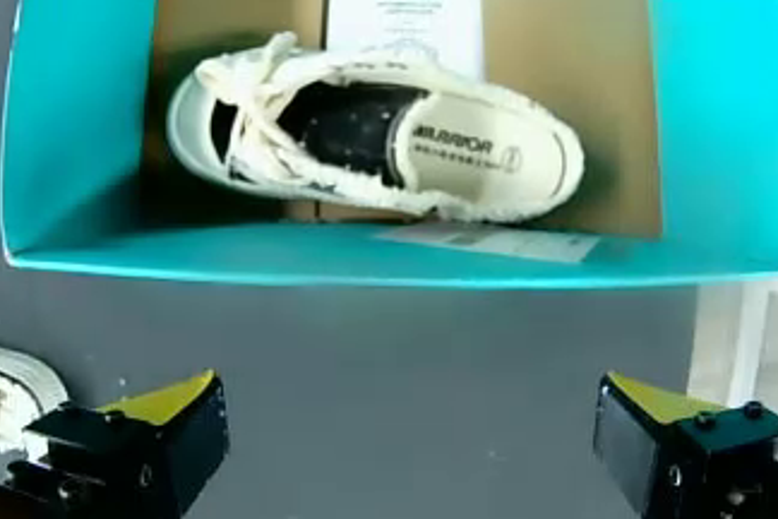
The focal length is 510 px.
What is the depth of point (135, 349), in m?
0.35
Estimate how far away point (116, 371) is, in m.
0.35
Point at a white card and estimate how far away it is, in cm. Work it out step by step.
Location: (404, 3)
Opposite edges: (327, 18), (481, 18)
Span in the image = 481 - 327 = 154 px
True span ≈ 11.1 cm
Depth = focal length * true span / span in the image = 510 * 11.1 / 154 = 36.8 cm
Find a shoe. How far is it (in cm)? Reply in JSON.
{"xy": [373, 128], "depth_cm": 26.6}
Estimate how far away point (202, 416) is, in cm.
8.8
